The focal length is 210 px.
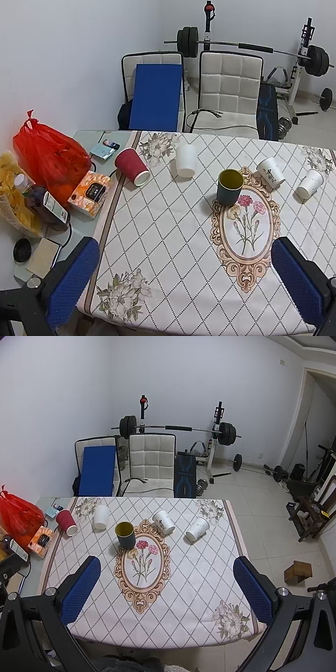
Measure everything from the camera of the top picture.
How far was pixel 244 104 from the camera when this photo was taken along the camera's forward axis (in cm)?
134.4

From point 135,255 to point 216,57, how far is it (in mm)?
1204

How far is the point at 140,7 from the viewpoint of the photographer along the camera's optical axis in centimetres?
128.8

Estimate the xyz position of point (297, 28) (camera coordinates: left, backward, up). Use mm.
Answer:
(-1349, -1572, 1533)

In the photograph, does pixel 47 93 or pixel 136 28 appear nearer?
pixel 47 93

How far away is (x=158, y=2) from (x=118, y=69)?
3.651 ft

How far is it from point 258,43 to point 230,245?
221.9 centimetres

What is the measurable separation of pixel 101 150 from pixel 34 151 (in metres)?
0.306

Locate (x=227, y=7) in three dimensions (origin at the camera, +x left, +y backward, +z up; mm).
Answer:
(-567, -1628, 1657)

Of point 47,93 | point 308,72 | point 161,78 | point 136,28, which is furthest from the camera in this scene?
point 308,72

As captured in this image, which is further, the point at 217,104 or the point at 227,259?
the point at 217,104

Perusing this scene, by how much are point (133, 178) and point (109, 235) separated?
0.197m

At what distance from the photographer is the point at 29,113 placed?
52.8 centimetres

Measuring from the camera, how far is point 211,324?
1.360 feet

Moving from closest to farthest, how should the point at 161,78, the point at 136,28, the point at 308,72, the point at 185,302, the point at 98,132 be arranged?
the point at 185,302 → the point at 98,132 → the point at 161,78 → the point at 136,28 → the point at 308,72

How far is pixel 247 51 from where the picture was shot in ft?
6.386

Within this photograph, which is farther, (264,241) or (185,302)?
(264,241)

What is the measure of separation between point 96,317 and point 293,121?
2348 millimetres

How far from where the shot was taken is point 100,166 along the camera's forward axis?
793 millimetres

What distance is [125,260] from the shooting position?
55.3 cm

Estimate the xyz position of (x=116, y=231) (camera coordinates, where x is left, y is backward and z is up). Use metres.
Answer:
(0.161, -0.615, -0.192)

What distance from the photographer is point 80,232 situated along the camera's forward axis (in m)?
0.623

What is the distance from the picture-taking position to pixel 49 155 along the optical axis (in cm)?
61.0
